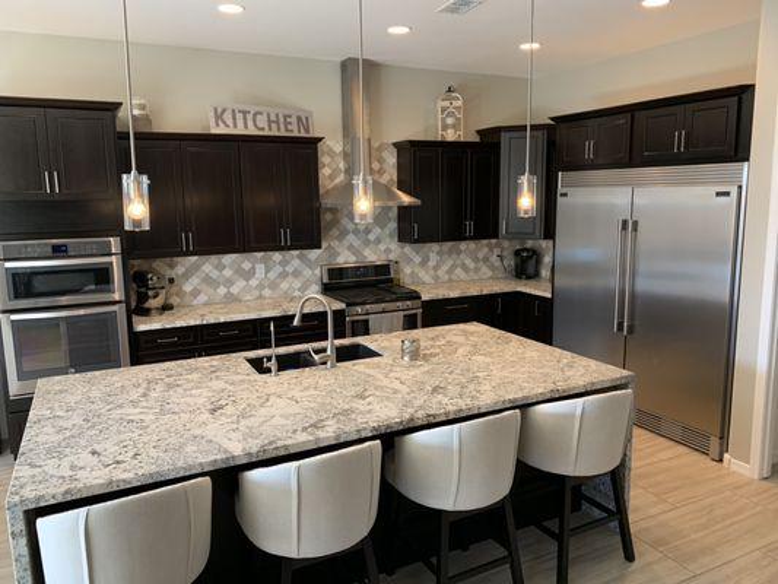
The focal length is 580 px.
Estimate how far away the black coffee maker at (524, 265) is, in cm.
599.6
